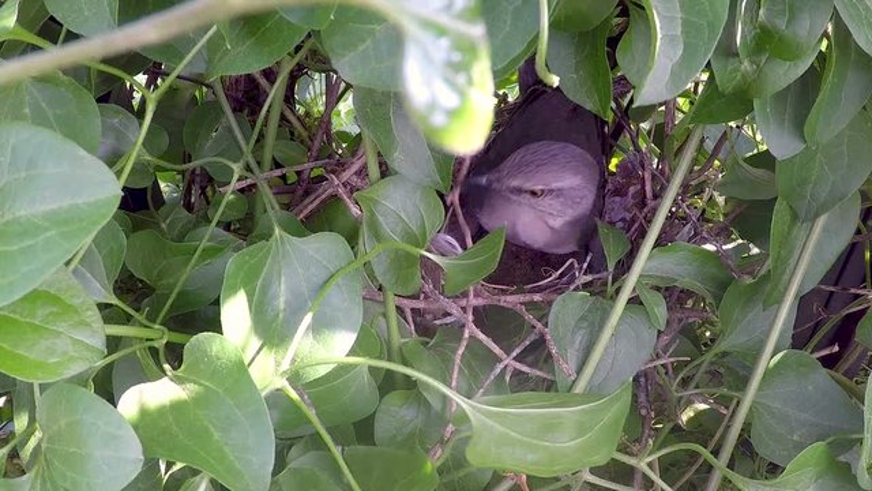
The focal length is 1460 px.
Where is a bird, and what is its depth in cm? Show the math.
Pixel: (540, 197)
Opposite edges: (466, 199), (601, 194)
Size in the image = √((601 - 466)² + (199 - 194)²) = 135 px
Physical size ≈ 5.0 cm
Depth = focal length · physical size / size in the image = 1460 · 5.0 / 135 = 54.1 cm
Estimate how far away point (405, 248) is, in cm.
30.6
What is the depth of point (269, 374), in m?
0.274
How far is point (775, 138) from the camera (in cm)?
30.4
